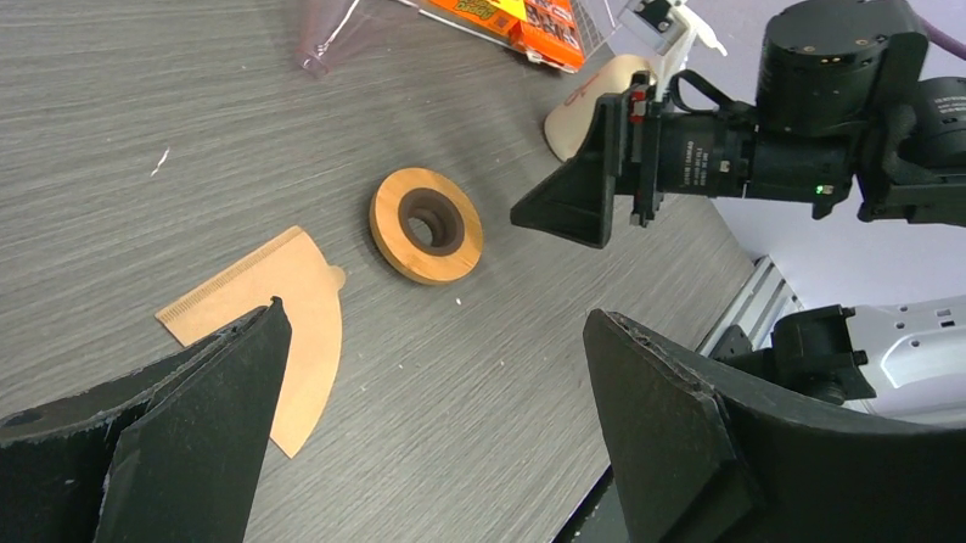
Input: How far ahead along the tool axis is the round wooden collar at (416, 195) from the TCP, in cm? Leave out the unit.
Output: 22.8
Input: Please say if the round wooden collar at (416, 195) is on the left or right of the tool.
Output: left
